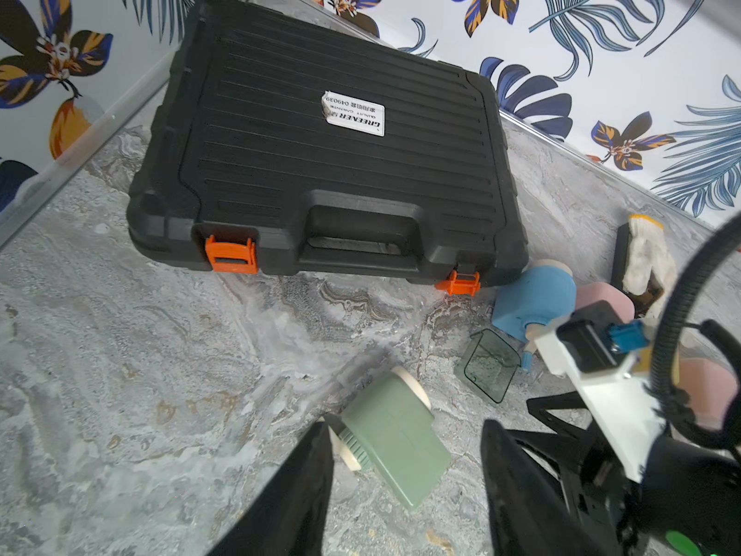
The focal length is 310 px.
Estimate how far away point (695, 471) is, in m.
0.171
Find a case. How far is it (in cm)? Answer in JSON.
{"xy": [270, 190], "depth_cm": 26.4}
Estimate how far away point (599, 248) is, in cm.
48.9
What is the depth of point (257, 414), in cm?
26.9
